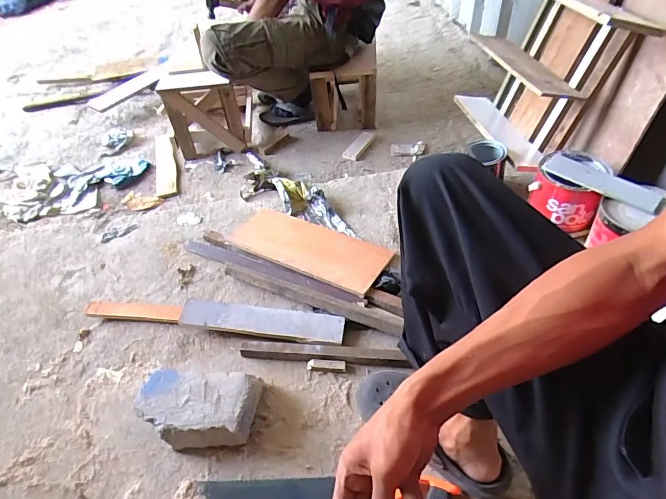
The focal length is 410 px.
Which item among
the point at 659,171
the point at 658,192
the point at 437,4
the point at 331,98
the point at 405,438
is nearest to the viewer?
the point at 405,438

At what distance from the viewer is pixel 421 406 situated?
37.3cm

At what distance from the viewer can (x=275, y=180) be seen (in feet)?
3.921

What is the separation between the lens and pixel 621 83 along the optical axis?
965 millimetres

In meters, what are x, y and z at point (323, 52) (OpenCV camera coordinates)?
(-0.030, -0.615, 1.281)

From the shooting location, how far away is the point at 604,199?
878mm

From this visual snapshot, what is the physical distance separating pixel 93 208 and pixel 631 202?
1460mm

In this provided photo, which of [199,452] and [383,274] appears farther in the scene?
[383,274]

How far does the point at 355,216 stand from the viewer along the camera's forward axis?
1.125 metres

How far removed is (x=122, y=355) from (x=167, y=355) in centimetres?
10.6

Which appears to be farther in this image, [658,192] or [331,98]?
[331,98]

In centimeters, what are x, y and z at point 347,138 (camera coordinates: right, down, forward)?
(5.2, -39.6, 146.0)

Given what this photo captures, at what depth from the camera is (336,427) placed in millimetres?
755

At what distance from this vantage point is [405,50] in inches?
83.12

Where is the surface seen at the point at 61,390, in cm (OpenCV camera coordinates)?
(-56.5, 29.3, 85.6)

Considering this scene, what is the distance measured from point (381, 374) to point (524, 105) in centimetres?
91.2

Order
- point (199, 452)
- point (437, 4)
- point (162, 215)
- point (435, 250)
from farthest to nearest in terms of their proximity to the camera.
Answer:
point (437, 4) > point (162, 215) > point (199, 452) > point (435, 250)

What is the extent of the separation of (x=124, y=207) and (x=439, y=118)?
1.163 meters

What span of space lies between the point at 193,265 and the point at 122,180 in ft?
1.788

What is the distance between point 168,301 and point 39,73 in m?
1.810

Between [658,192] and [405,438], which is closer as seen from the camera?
[405,438]

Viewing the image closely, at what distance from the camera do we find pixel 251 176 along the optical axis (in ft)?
4.124

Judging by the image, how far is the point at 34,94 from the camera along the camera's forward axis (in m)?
1.884
